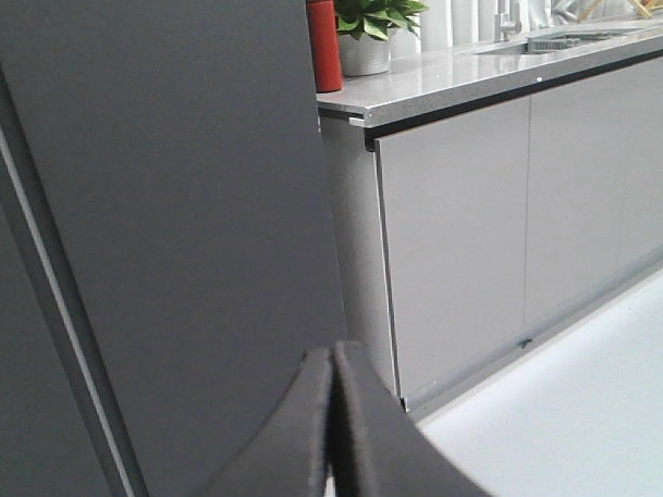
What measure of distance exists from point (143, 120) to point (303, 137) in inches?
9.97

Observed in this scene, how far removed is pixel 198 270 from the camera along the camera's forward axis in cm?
82.3

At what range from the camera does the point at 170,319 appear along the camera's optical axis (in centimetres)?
82.0

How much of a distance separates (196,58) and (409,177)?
642 millimetres

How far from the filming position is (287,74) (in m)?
0.810

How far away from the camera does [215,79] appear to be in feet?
2.457

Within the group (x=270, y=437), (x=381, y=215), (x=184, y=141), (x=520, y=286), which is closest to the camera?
(x=270, y=437)

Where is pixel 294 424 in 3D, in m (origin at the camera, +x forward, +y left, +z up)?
(0.082, 0.006, -0.027)

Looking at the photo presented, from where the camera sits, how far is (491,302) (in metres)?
1.599

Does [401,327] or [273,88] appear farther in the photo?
[401,327]

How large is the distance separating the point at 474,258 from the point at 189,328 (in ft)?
2.946

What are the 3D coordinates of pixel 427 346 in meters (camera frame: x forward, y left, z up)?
(1.470, -0.260, -0.266)

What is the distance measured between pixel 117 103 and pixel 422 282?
0.908 meters

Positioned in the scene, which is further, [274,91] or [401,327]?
[401,327]

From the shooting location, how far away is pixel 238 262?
0.860 meters

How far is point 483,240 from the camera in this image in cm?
149.5

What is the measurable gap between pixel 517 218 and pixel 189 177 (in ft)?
3.549

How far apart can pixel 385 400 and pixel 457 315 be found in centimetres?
147.4

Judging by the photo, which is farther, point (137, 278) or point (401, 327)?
point (401, 327)

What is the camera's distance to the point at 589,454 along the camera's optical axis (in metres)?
1.163

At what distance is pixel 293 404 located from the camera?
8.9cm

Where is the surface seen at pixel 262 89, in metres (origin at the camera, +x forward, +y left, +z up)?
(0.795, 0.102, 0.237)

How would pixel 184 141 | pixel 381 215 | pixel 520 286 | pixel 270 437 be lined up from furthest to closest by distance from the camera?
pixel 520 286 > pixel 381 215 > pixel 184 141 > pixel 270 437
